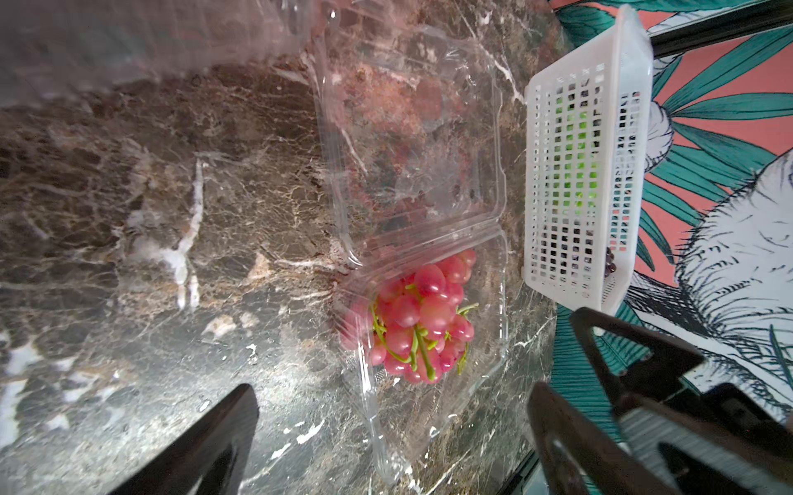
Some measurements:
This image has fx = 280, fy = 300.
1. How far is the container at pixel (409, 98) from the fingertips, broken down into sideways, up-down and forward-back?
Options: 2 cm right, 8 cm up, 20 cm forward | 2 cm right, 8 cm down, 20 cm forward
2 cm right, 8 cm up, 20 cm forward
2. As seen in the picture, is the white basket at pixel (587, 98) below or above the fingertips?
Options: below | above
above
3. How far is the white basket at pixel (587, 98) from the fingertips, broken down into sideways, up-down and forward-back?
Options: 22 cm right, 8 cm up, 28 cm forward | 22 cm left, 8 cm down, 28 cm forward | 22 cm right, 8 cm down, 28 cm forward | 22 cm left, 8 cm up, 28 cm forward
22 cm right, 8 cm up, 28 cm forward
